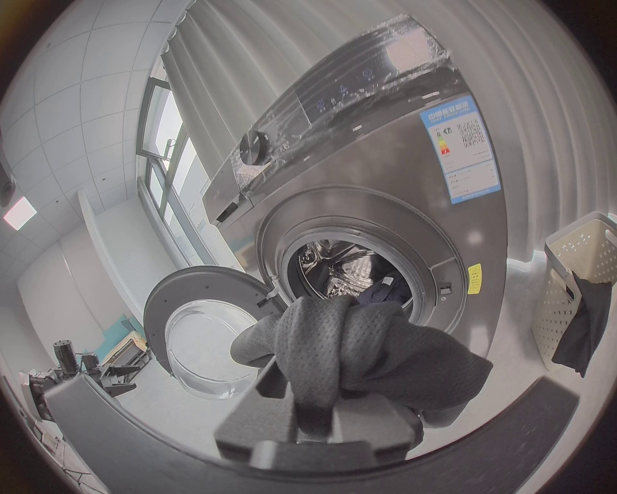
Pixel (x=291, y=141) has a depth from the camera of twenty-one centimetres.
The depth at pixel (x=380, y=149) is seventeen centimetres.
Seen from the camera, pixel (x=427, y=172) lies at a depth of sixteen centimetres.
Measured from the camera, the farther of pixel (x=443, y=220) and pixel (x=182, y=123) is pixel (x=182, y=123).
From the viewpoint of this photo, pixel (x=417, y=151) is fifteen centimetres away.
The range from the camera to pixel (x=303, y=127) is nineteen centimetres.
